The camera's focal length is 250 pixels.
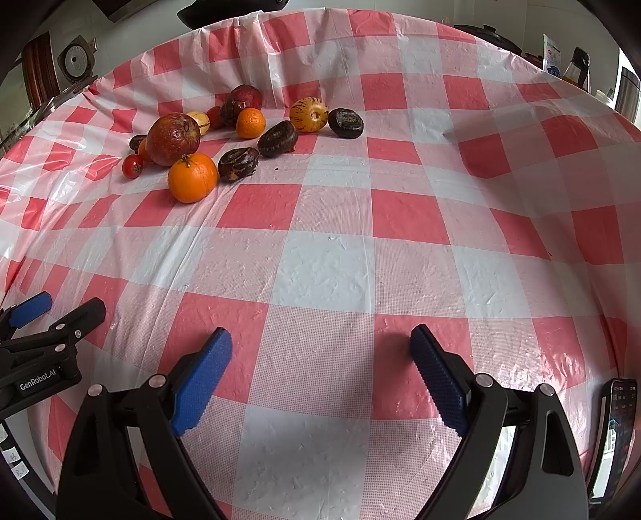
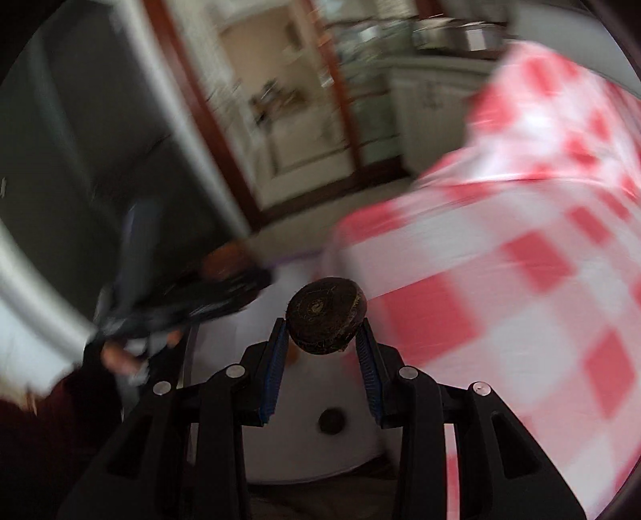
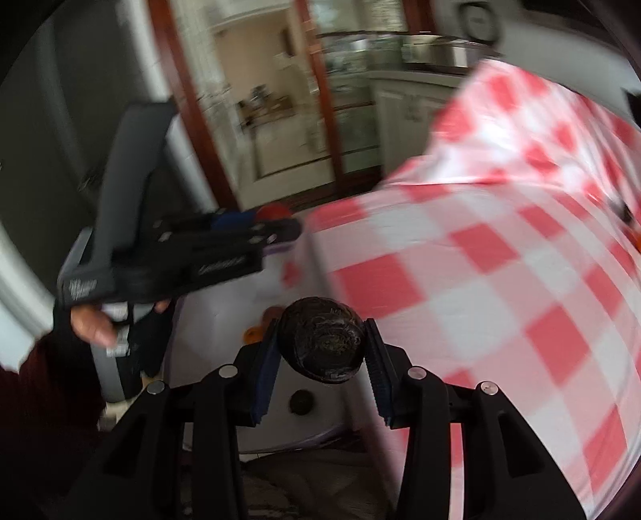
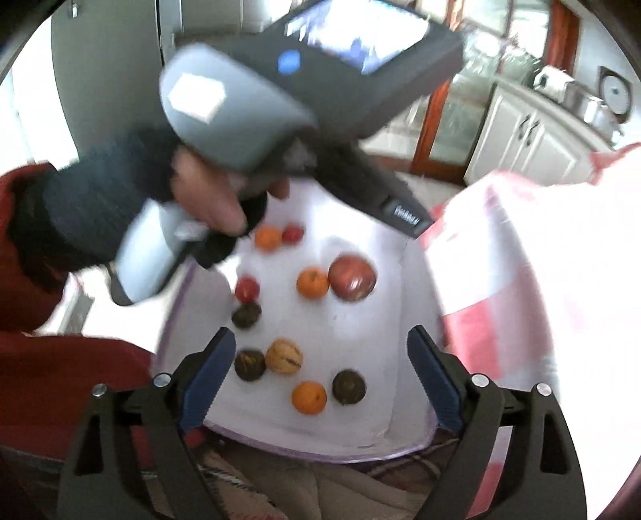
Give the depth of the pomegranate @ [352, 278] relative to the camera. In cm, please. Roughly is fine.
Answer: About 32 centimetres from the camera.
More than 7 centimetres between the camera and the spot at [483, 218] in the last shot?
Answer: Yes
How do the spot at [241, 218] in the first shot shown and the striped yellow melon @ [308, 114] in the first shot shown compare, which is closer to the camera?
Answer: The spot at [241, 218] in the first shot shown is the nearer one.
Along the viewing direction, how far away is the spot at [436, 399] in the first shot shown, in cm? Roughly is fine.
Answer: The camera is 8 centimetres from the spot at [436, 399] in the first shot shown.
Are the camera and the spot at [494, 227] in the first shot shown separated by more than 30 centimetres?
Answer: No
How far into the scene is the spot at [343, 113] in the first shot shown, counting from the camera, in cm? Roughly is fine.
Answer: 24 centimetres, roughly.
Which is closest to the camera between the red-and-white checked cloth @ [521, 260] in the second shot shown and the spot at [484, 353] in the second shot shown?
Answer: The spot at [484, 353] in the second shot shown is closer.
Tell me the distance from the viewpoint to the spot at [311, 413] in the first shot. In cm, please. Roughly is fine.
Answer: It's 10 centimetres away.
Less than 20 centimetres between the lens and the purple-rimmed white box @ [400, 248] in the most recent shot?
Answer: No
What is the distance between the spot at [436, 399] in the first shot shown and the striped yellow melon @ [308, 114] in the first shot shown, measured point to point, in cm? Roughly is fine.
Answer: approx 28 centimetres
